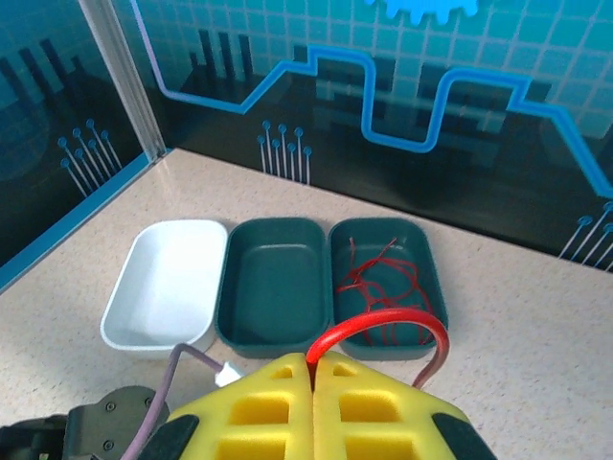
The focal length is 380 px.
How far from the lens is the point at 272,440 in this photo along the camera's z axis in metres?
0.059

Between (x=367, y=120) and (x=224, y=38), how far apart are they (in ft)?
0.972

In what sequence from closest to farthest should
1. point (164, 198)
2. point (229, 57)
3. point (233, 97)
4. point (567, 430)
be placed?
point (567, 430) → point (229, 57) → point (233, 97) → point (164, 198)

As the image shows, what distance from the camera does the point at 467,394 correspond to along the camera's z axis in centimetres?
51.0

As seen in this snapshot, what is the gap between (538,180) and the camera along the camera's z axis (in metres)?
0.593

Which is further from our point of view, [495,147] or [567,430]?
[495,147]

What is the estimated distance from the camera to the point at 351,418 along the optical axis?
0.238 ft

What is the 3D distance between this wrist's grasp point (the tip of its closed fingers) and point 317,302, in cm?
52.5

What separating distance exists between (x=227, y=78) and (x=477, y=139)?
0.472m

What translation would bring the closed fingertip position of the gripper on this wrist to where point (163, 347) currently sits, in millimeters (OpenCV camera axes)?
(-197, 119, 412)

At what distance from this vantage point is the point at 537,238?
0.662 m

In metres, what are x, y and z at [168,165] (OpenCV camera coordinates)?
(-0.333, -0.163, 0.891)

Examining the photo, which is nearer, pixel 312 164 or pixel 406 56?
pixel 406 56

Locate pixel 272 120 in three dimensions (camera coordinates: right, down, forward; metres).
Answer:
(-0.071, -0.227, 0.748)

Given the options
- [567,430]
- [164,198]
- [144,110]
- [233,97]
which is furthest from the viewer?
[144,110]

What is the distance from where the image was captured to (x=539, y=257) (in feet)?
2.174

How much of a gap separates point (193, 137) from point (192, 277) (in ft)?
1.271

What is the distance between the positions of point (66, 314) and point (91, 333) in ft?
0.220

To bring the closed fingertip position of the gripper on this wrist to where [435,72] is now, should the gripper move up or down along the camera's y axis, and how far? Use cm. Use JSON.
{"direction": "up", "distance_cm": 27.4}

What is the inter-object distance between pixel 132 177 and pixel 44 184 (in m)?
0.180

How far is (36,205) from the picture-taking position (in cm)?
73.8

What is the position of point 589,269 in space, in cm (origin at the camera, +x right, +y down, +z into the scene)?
(48.6, 6.2, 64.1)

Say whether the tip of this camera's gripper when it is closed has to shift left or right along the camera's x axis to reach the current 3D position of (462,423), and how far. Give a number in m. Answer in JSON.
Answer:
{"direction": "right", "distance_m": 0.024}

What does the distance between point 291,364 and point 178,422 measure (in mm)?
28

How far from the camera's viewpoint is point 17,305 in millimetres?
639

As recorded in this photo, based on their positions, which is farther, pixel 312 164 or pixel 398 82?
pixel 312 164

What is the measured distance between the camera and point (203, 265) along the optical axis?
67.7 centimetres
